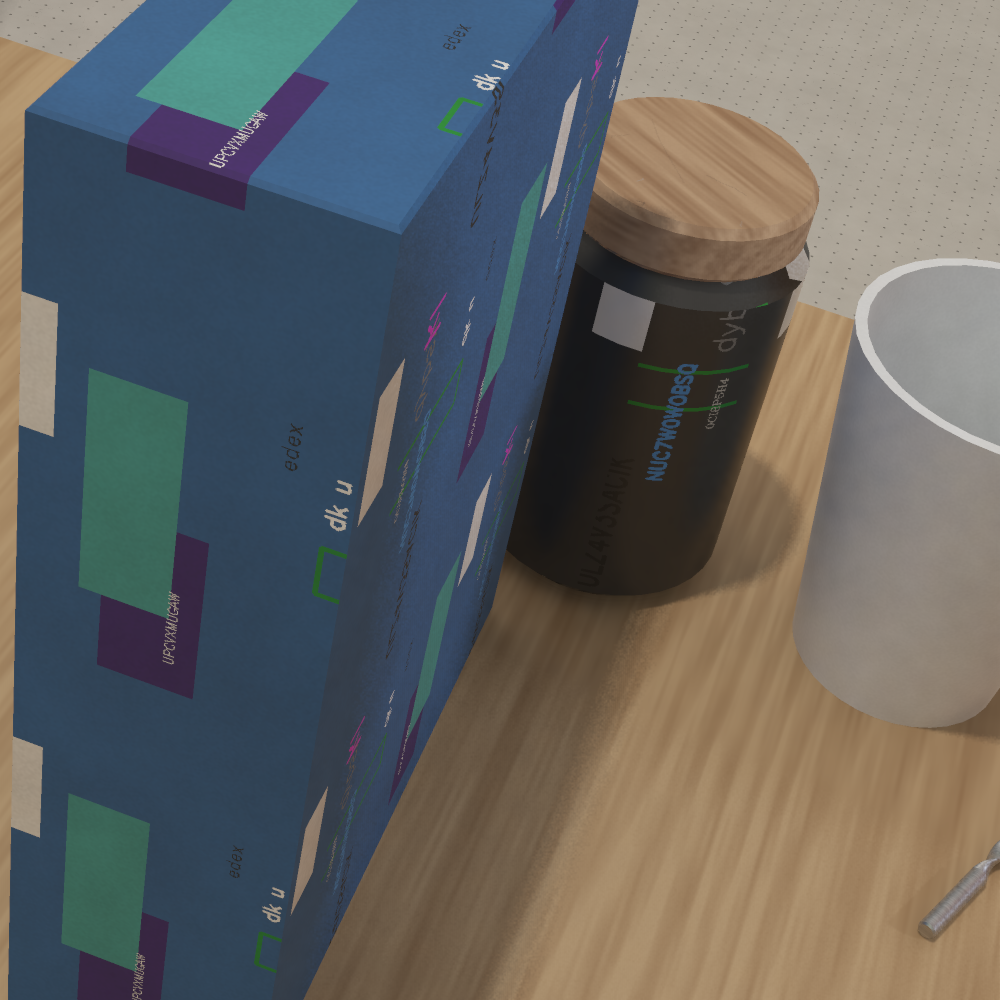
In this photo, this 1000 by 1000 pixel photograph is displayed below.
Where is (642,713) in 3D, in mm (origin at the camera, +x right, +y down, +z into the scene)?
(36, 54, 497)

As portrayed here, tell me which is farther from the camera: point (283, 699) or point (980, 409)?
point (980, 409)

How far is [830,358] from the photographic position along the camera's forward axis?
630 millimetres

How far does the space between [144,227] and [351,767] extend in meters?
0.136

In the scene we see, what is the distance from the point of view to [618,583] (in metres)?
0.517

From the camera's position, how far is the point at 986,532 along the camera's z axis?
45.5 cm

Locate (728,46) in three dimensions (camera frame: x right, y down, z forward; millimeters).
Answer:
(271, -538, 2330)

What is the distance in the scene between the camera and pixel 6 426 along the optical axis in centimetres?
53.7

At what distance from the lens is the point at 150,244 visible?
0.273m

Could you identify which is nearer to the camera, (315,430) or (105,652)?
(315,430)

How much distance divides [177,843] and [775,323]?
203 mm

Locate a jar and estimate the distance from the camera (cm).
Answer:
[663, 346], 46.6 cm

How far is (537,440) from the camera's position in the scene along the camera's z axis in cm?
49.9

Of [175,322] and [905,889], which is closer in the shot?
[175,322]

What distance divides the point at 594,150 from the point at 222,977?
0.184 meters

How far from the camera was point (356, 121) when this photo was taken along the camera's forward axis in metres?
0.278

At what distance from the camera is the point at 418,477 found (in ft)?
1.104

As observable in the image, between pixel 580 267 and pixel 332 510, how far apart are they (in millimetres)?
186
